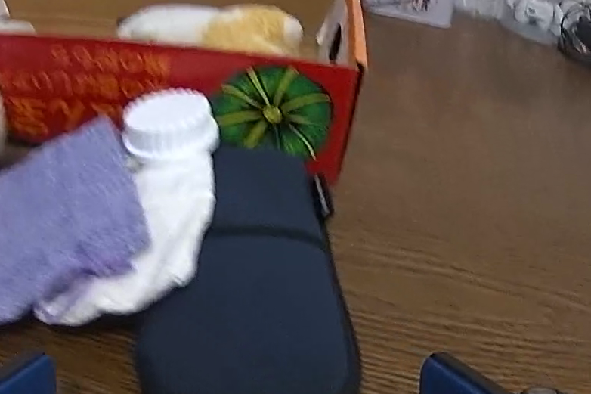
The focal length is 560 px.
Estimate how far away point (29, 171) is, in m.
0.237
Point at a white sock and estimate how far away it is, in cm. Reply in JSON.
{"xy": [164, 231], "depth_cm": 19.1}
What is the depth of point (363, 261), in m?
0.244
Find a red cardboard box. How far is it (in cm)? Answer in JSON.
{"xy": [88, 87], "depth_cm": 26.0}
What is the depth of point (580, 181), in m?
0.324
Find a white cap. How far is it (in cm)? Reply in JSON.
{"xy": [169, 125], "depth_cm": 21.8}
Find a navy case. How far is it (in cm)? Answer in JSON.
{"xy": [251, 291], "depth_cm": 18.4}
